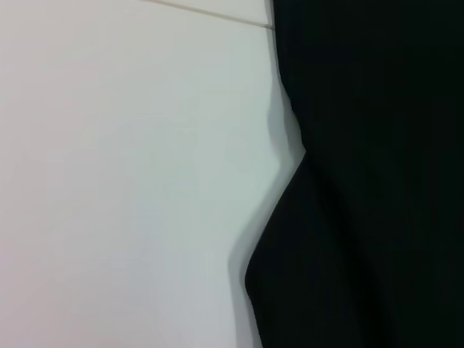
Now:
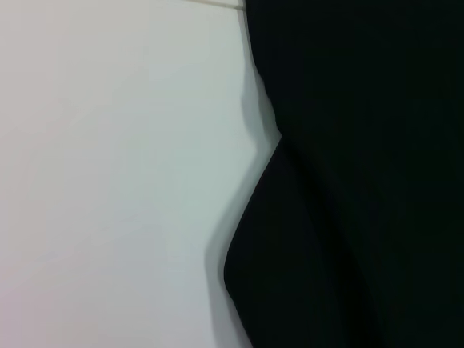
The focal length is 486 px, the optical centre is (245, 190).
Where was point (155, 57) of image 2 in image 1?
[186, 69]
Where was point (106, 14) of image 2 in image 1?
[140, 25]
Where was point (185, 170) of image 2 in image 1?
[211, 179]
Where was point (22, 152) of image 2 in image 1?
[57, 155]
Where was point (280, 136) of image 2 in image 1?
[304, 151]
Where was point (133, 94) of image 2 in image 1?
[164, 103]
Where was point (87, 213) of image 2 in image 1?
[118, 216]
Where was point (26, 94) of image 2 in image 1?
[63, 98]
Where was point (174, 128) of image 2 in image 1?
[203, 139]
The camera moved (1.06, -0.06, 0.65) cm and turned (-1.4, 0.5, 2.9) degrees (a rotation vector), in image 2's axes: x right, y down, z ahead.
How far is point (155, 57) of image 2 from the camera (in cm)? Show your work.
Same point in image 1: (186, 69)
Lens distortion: small
Without the rotation = (186, 69) rotated by (1.4, -0.5, -2.9) degrees = (175, 59)
Shift in x = 175 - 155 = 20 px
Pixels from centre = 175 - 245 = -70 px
Depth = (focal length · move right - pixels from centre · move ahead) / shift = (486 · 1.06 - (-70) · 0.65) / 20 = (515.16 - (-45.5)) / 20 = 560.66 / 20 = 28.0 cm
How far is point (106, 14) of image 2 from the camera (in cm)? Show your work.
Same point in image 1: (140, 25)
Lens distortion: small
Without the rotation = (140, 25) rotated by (1.4, -0.5, -2.9) degrees = (126, 17)
Shift in x = 126 - 106 = 20 px
Pixels from centre = 126 - 245 = -119 px
Depth = (focal length · move right - pixels from centre · move ahead) / shift = (486 · 1.06 - (-119) · 0.65) / 20 = (515.16 - (-77.35)) / 20 = 592.51 / 20 = 29.6 cm
